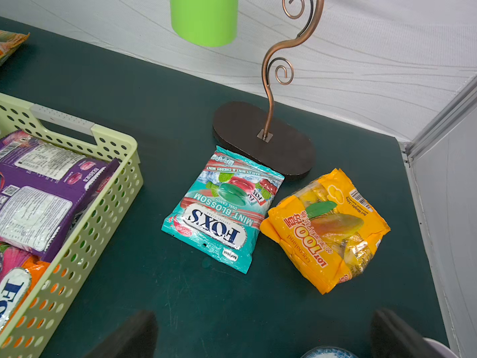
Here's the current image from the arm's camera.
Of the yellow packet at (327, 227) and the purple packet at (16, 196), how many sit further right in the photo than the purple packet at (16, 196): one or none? one
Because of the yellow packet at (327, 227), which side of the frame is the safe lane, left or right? left
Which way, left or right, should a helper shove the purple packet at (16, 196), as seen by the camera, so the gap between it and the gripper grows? left
